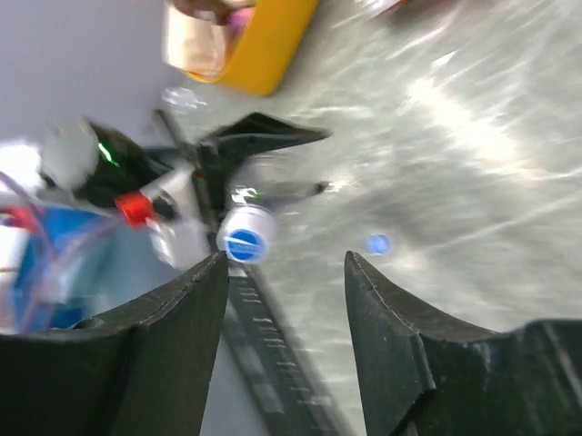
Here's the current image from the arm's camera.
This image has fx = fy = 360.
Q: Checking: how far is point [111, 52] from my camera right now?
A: Somewhere near 74.2 centimetres.
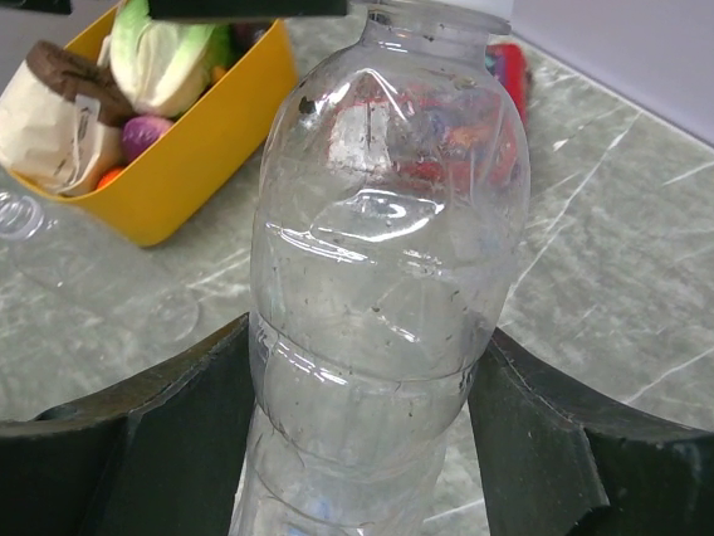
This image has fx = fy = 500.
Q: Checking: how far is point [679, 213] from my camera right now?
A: Somewhere near 44.6 centimetres.
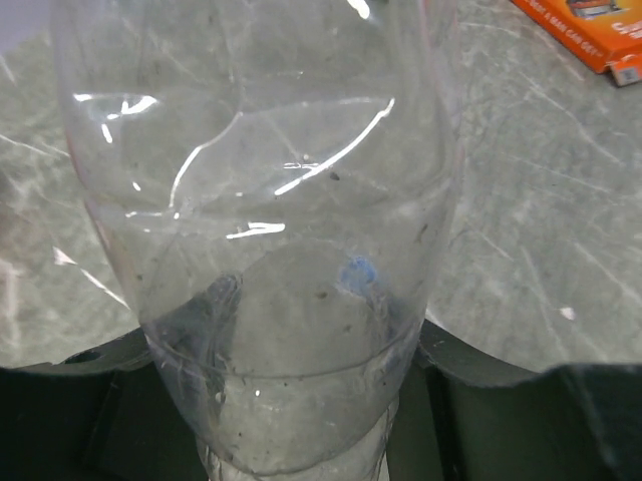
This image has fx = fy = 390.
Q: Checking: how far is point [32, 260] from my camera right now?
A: Somewhere near 31.6 centimetres.
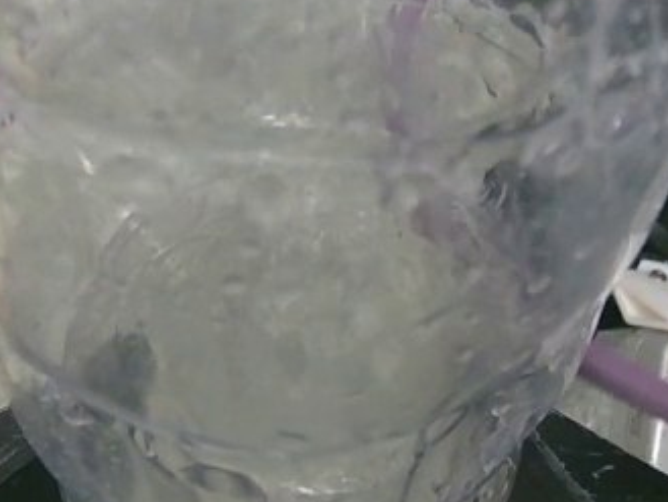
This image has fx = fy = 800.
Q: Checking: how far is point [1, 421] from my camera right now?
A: Somewhere near 10.1 centimetres.
